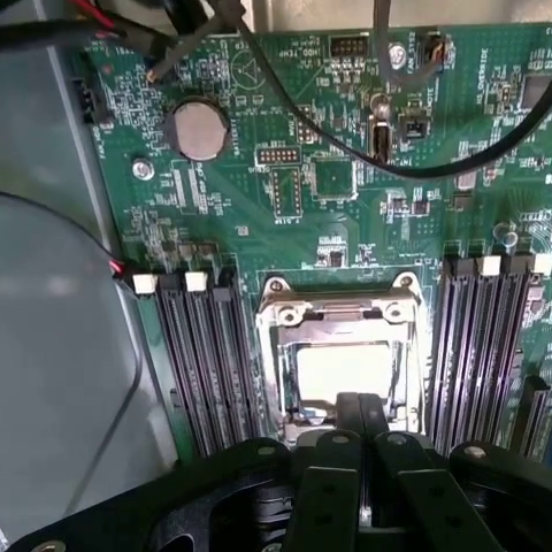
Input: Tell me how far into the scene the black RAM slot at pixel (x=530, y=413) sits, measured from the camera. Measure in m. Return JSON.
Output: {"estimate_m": 0.224}
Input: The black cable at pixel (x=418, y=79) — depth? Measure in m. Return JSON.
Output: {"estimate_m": 0.158}
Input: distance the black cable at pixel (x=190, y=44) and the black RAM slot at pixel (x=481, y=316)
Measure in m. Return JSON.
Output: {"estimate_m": 0.158}
